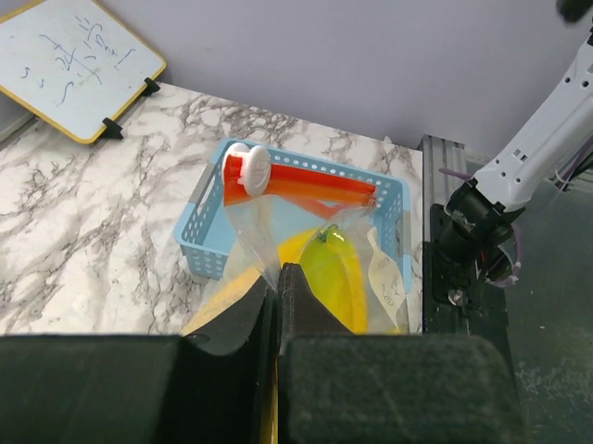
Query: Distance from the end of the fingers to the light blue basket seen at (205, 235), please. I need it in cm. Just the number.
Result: 40.8
